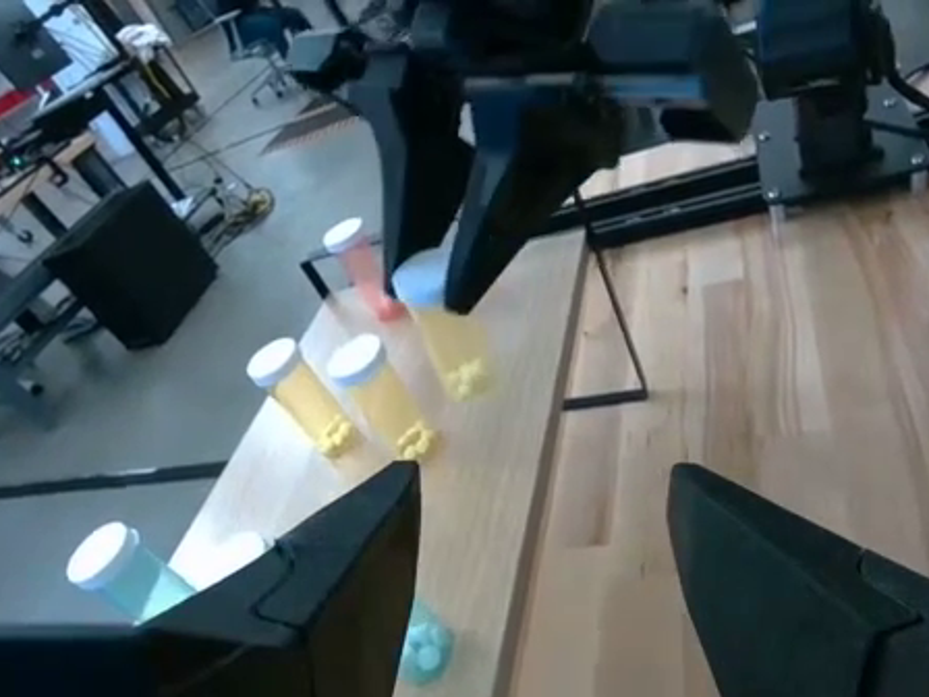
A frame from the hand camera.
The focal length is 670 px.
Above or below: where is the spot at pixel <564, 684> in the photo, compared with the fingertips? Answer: below
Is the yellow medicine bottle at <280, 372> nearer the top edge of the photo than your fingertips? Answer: yes
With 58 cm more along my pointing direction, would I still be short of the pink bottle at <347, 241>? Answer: no
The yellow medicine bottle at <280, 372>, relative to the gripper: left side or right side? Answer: left
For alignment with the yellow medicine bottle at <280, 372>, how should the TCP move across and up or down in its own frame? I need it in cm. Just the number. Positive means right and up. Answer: [-11.1, -4.8]
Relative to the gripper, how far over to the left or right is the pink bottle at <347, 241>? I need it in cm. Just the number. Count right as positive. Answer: -9.8
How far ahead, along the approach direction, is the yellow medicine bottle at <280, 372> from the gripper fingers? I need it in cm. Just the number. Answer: 19.7
